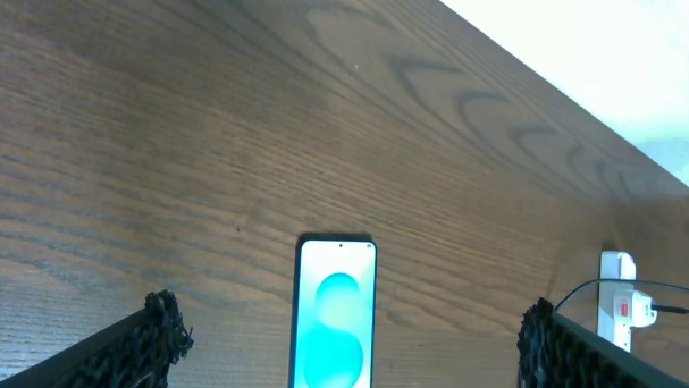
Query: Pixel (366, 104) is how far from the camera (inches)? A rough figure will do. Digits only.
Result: 14
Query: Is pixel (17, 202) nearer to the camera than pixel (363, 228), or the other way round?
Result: pixel (17, 202)
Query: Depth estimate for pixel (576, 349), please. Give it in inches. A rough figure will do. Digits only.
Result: 3
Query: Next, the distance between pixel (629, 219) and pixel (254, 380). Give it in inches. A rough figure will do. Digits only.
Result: 27
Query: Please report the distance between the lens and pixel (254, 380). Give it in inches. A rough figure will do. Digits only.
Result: 11
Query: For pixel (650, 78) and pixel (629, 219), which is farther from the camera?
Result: pixel (629, 219)
